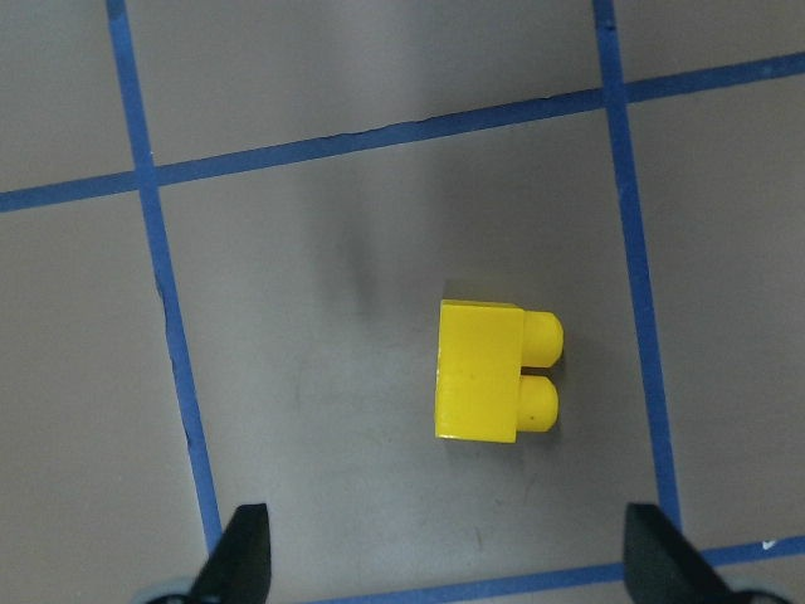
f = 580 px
How far away along the pointing direction is the yellow block at x=491, y=340 from the gripper fingertips? No need to be exact.
11 cm.
Could you tell me the side and height adjustment to line the gripper up with the yellow block at x=491, y=340? No need to be exact.
Right: 3 cm, then up: 3 cm.
